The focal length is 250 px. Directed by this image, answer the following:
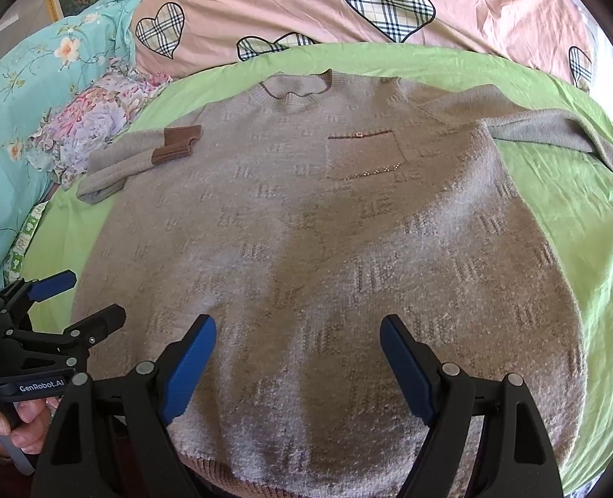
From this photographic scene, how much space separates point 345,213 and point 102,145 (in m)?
0.66

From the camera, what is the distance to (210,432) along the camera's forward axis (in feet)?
0.35

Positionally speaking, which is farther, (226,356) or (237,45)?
(237,45)

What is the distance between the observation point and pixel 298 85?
0.35m

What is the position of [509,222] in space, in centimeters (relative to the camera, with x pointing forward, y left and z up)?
(14.2, -15.4, 2.0)

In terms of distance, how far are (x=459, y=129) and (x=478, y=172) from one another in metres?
0.08

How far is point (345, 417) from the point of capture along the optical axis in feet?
0.33

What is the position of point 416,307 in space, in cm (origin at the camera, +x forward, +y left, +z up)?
(12.7, -6.1, -3.3)

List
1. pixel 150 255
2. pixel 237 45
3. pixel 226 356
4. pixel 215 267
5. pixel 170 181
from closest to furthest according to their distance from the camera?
pixel 226 356
pixel 215 267
pixel 150 255
pixel 170 181
pixel 237 45

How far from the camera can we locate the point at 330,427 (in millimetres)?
99

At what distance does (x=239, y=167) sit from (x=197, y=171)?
60mm

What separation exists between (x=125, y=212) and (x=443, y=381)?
1.128ft

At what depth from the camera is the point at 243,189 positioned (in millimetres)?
235

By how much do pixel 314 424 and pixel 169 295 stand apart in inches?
5.36

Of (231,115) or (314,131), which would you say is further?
(231,115)

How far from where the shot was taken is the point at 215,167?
0.879ft

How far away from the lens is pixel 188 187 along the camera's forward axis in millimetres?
254

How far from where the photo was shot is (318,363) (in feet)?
0.41

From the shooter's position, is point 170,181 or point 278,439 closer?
point 278,439

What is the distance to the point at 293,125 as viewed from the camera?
0.29 metres

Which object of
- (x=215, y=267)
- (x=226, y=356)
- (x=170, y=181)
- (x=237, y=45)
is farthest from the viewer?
(x=237, y=45)

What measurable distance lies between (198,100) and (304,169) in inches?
14.36

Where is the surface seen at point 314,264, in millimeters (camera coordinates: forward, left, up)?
(175, -6, -11)
